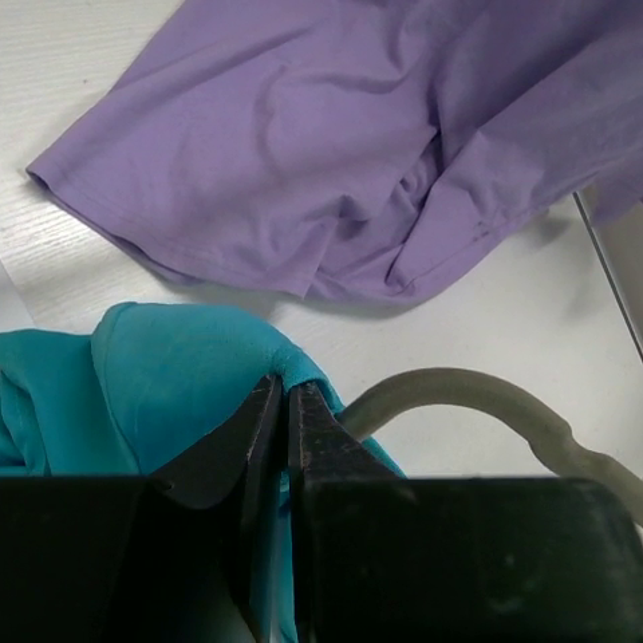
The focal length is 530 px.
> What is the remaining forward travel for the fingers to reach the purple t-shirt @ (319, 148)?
275 millimetres.
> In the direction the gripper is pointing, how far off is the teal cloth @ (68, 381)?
77 millimetres.
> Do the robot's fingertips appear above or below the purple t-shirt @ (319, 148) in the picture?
Below.
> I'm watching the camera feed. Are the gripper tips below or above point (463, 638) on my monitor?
Above.
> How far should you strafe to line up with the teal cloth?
Left 124 millimetres.
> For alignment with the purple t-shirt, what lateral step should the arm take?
Right 17 millimetres.
